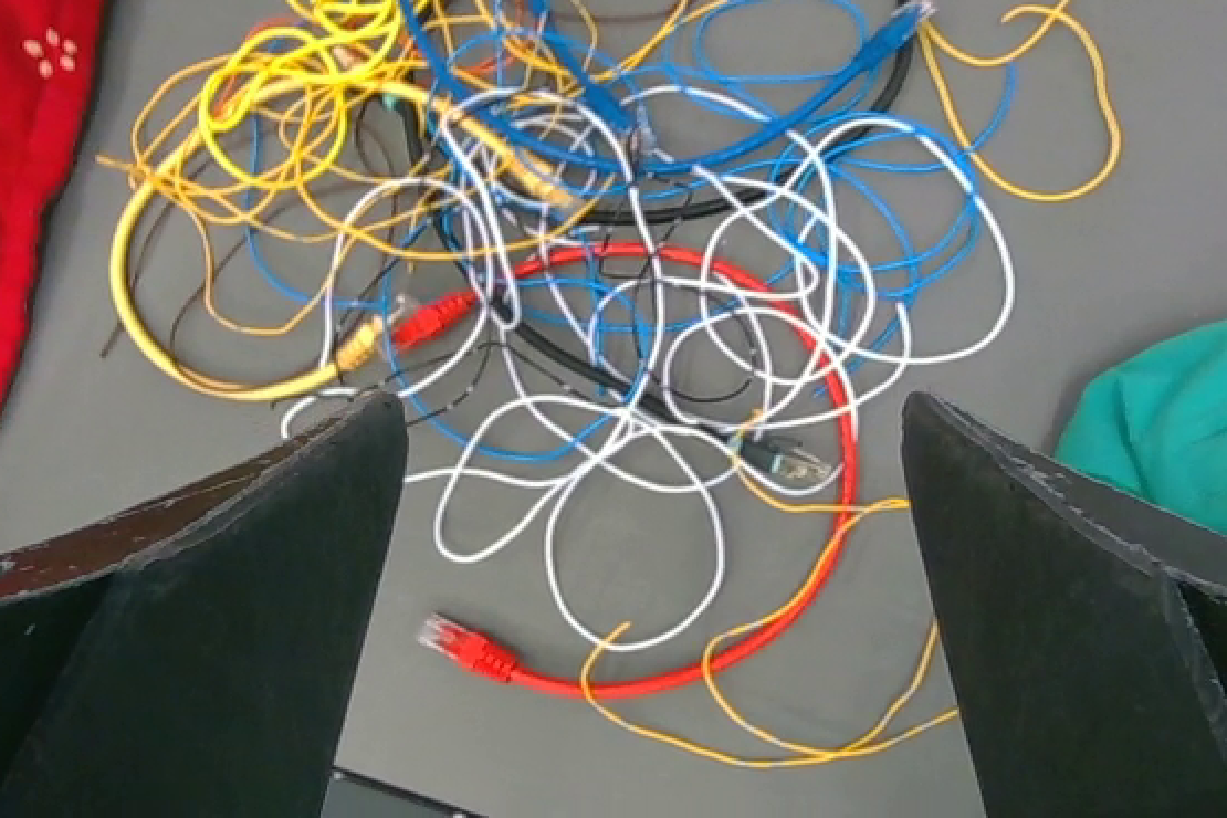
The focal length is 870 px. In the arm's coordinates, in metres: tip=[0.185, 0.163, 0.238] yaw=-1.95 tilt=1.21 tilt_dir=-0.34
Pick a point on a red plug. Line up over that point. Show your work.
Red plug: at (465, 646)
Going straight down, the gripper lands at: (713, 521)
Gap right in the picture ≈ -0.101 m
Gap up in the picture ≈ -0.050 m
Picture right, in the arm's axes = (cos(yaw), sin(yaw)) = (cos(-1.95), sin(-1.95)) = (-0.370, -0.929)
Picture up, in the arm's axes = (-sin(yaw), cos(yaw)) = (0.929, -0.370)
Move = gap right * picture right + gap up * picture up = -0.101 * (-0.370, -0.929) + (-0.050) * (0.929, -0.370) = (-0.009, 0.112) m
Goal = tip + move = (0.185, 0.163) + (-0.009, 0.112) = (0.176, 0.275) m
Distance to move = sqrt((-0.009)^2 + 0.112^2) = 0.112 m
Already lined up (within 0.02 m)? 0.112 >= 0.02, so no
